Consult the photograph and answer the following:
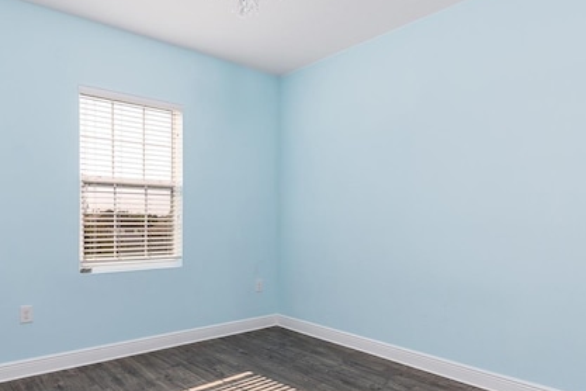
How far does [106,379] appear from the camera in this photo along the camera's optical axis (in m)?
2.78

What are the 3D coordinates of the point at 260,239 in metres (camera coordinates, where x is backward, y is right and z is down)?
(-4.30, -0.35, 0.47)

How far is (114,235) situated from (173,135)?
3.43 ft

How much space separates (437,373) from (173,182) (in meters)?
2.66

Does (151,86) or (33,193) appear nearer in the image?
(33,193)

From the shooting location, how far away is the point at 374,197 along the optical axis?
11.9ft

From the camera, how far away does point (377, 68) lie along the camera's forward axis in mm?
3657

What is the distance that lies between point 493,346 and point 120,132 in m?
3.22

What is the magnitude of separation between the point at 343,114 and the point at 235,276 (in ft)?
6.05

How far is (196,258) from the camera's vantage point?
3768mm

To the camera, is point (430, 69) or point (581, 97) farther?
point (430, 69)

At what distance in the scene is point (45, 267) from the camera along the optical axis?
9.49 feet

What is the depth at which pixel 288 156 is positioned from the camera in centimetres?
441

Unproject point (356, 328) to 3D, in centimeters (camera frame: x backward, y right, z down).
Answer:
(-366, 54, 117)

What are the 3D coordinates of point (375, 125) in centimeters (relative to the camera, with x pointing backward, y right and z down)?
(-364, 68, -58)

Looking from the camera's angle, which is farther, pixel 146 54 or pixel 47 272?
pixel 146 54

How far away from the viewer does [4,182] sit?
2.75 metres

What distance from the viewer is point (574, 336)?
99.6 inches

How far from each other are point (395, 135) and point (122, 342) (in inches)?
109

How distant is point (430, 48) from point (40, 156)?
9.82ft

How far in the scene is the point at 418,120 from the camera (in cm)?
335
